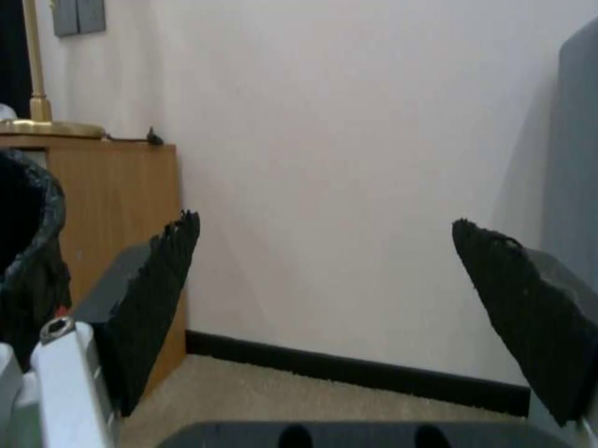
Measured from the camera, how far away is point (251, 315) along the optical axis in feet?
2.607

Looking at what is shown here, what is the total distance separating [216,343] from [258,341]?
12.3 cm

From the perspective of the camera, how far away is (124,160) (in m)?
0.627

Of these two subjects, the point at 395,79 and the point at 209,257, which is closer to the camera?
the point at 395,79

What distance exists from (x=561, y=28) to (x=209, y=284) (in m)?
0.862

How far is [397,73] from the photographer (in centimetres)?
63.9

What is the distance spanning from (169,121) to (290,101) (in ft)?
1.107

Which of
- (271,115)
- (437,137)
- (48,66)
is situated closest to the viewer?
(437,137)

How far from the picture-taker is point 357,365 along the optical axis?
727 mm

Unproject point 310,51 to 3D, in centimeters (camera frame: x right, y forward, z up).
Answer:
(2.5, 68.4, 29.9)

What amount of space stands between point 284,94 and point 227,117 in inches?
6.11

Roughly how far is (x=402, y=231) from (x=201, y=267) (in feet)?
1.706

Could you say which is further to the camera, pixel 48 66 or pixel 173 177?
pixel 48 66

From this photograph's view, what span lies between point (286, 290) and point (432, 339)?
0.348 m

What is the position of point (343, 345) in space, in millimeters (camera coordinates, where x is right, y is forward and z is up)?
(108, 737, -218)

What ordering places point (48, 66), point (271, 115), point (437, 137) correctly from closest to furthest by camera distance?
point (437, 137) < point (271, 115) < point (48, 66)

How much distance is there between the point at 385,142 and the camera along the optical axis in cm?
66.1

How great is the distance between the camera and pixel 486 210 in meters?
0.620

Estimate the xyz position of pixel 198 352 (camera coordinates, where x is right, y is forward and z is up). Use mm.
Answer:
(-280, 841, -263)

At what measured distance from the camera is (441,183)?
0.639m

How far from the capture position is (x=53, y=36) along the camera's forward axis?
0.874 meters

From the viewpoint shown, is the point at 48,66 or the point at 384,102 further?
the point at 48,66

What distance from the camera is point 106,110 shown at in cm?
85.7
